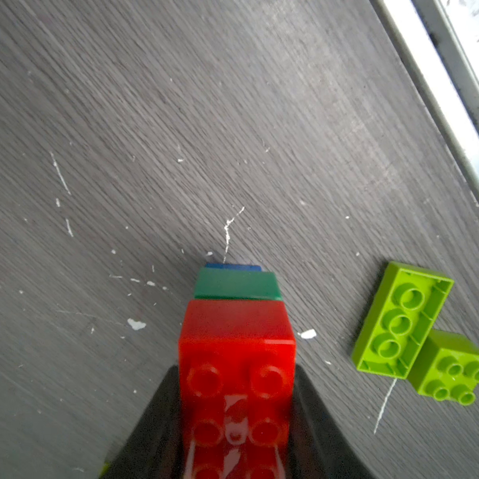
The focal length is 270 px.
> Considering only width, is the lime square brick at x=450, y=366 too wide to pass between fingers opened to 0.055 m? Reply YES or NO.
NO
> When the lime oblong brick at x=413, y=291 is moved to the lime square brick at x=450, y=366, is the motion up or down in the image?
Down
